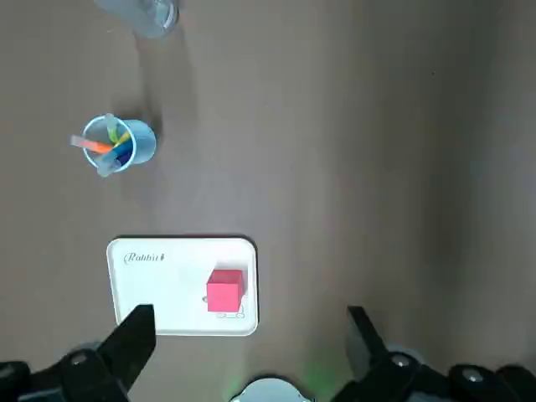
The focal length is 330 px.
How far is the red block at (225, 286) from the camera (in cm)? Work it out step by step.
Real size ≈ 8.3 cm
Edges: (225, 270), (225, 312)
Size in the image = 312 − 270 = 42 px
Depth = focal length × real size ÷ size in the image = 330 × 8.3 ÷ 42 = 65.2 cm
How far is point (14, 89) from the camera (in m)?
0.601
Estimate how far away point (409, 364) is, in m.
0.094
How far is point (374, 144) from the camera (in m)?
0.599
